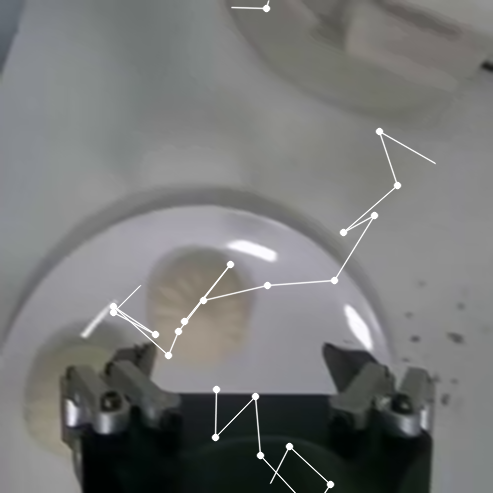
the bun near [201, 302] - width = 9 centimeters.
